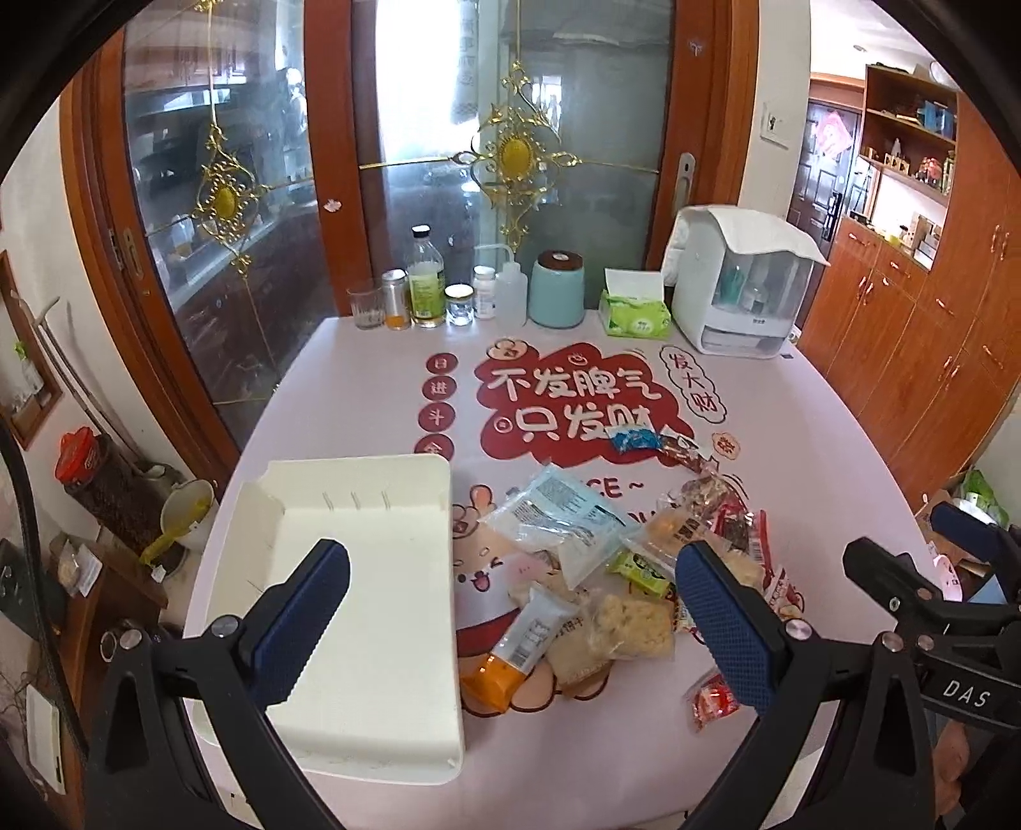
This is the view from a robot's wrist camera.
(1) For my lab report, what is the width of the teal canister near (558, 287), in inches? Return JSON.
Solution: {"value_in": 4.2}
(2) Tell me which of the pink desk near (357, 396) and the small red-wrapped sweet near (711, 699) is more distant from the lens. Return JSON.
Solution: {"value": "pink desk"}
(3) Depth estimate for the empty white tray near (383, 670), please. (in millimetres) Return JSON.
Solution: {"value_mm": 316}
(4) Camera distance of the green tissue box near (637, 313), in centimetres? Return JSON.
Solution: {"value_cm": 70.2}
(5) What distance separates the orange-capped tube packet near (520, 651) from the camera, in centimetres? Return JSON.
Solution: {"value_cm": 31.5}
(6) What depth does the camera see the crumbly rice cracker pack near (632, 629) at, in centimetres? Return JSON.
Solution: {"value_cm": 32.1}
